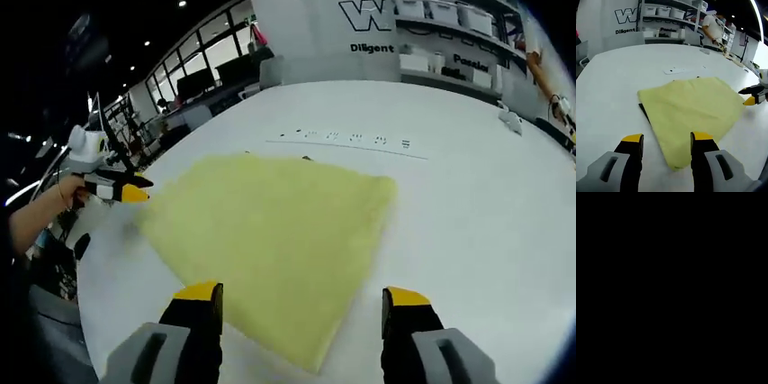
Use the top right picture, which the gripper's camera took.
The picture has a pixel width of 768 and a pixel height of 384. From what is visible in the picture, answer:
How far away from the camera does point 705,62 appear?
51.6 cm

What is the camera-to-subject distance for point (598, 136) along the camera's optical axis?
11.7 centimetres

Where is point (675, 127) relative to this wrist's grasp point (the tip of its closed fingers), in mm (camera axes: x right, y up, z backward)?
(23, -16, -44)

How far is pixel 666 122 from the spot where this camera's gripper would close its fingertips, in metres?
0.051

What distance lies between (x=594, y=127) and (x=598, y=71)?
0.316 metres

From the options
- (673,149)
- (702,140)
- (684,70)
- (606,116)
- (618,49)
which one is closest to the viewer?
(702,140)

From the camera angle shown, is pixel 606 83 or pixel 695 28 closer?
pixel 606 83

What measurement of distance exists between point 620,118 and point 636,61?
327mm

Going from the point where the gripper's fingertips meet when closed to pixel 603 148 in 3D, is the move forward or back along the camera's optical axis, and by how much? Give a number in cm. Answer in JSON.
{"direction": "back", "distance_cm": 1.9}

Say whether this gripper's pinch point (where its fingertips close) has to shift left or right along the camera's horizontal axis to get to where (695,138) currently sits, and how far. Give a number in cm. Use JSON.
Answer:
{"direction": "right", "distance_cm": 4.3}

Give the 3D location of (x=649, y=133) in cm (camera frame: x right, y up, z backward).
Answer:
(-4.4, -7.7, -15.6)

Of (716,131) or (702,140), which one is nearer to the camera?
(702,140)

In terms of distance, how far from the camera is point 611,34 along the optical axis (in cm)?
130.0

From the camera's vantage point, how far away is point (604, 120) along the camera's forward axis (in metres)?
0.149

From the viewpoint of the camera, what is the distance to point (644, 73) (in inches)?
12.02

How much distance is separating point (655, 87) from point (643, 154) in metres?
0.186

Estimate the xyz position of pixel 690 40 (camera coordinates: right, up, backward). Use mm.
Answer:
(517, 1411, -1786)

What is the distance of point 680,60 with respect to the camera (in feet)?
1.518

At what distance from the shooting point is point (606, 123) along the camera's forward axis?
0.477ft

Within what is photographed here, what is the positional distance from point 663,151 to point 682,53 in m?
0.616

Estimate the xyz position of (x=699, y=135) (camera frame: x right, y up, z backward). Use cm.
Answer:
(3.6, -4.9, -9.5)

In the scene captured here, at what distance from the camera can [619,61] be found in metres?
0.375

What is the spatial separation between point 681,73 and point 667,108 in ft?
0.649

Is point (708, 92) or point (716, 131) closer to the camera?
point (716, 131)

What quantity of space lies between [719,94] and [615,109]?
33.5 cm

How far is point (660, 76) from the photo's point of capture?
1.008ft

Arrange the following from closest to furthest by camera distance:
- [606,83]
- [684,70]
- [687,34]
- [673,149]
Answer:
1. [673,149]
2. [606,83]
3. [684,70]
4. [687,34]
